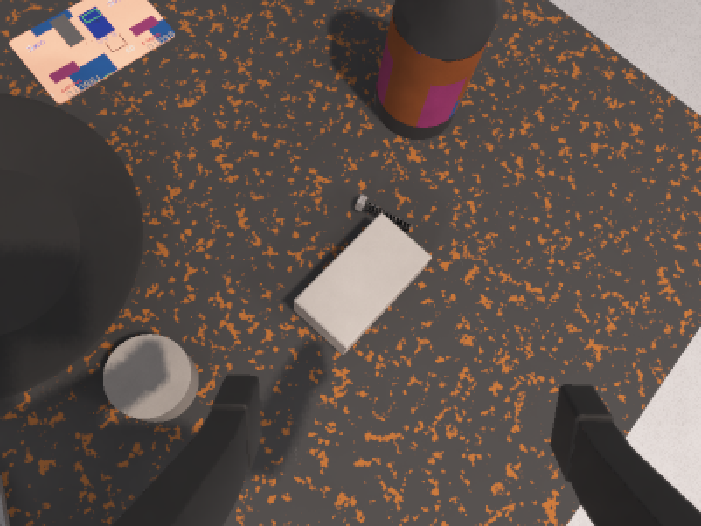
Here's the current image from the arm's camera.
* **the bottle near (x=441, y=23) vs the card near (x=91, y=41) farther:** card
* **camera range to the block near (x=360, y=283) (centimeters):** 33.8
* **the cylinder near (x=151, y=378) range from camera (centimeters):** 30.7
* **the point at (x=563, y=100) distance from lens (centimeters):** 41.6
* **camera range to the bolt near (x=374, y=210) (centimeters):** 37.0
